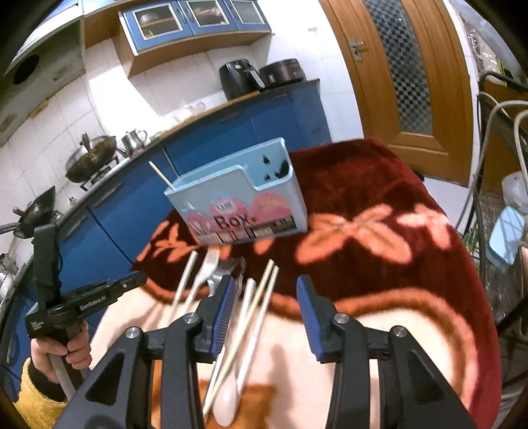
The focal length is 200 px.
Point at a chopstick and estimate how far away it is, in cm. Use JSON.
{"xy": [233, 349], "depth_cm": 17.4}
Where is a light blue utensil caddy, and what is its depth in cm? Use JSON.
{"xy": [246, 195], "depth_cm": 25.5}
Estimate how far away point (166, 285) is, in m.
0.289
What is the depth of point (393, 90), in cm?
89.2
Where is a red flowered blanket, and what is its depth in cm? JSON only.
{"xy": [380, 249], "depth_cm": 20.2}
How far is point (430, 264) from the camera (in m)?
0.158
